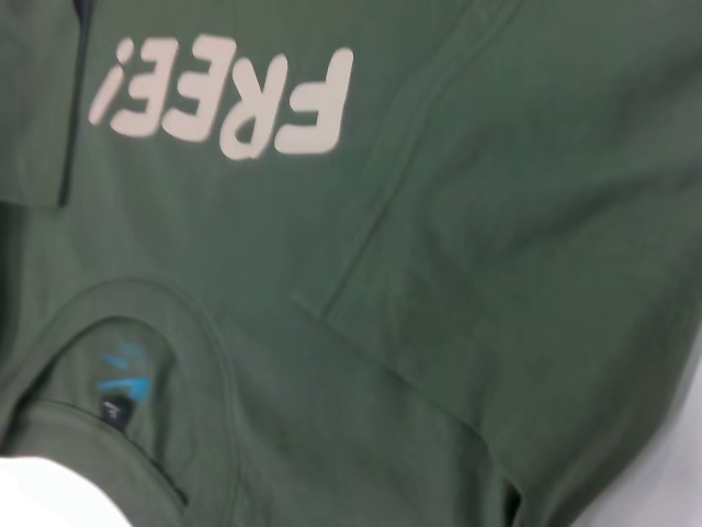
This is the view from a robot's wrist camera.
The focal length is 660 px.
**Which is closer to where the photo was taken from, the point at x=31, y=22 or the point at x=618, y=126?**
Closer: the point at x=618, y=126

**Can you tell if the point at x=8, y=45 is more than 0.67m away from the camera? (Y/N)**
N.

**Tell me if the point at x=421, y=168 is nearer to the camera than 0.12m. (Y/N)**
N.

